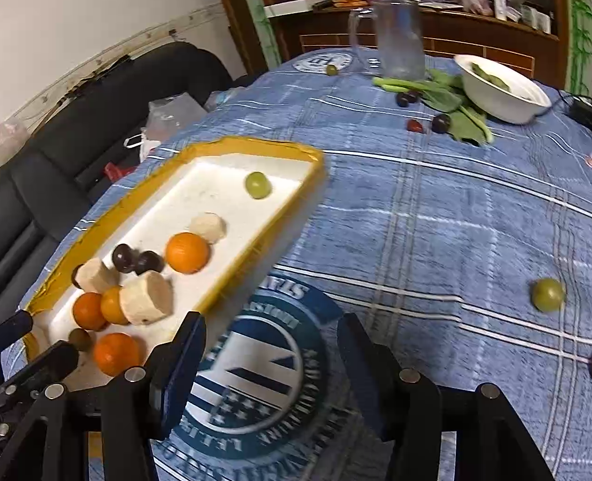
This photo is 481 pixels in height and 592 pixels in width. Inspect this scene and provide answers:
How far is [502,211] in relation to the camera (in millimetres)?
203

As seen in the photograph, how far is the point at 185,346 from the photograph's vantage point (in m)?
0.08

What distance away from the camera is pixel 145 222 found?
288 millimetres

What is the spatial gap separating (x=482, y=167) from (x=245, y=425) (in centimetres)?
29.4

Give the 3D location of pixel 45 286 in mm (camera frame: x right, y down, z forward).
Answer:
(-249, 47, 208)

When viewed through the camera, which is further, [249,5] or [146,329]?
[249,5]

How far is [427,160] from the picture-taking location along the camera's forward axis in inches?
10.23

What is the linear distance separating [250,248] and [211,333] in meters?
0.06

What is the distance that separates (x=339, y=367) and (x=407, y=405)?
9.6 centimetres

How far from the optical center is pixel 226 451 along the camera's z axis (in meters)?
0.13

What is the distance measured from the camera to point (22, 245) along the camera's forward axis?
2.018 feet

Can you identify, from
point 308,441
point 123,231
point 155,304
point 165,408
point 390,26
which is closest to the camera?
point 165,408

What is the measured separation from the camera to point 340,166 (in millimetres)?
282

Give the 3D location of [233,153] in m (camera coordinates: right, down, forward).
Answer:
(-0.066, -0.094, 0.297)

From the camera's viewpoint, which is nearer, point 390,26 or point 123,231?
point 123,231

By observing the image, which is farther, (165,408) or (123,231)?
(123,231)

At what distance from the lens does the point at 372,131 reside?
0.999 feet

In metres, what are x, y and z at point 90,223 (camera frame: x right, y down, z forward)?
(-0.261, -0.023, 0.302)

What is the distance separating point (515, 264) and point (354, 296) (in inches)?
5.17

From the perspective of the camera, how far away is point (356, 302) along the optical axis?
18.8 centimetres

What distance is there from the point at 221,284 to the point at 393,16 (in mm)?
433

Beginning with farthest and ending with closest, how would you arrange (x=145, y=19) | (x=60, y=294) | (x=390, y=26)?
1. (x=145, y=19)
2. (x=390, y=26)
3. (x=60, y=294)

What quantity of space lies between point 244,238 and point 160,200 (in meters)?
0.14
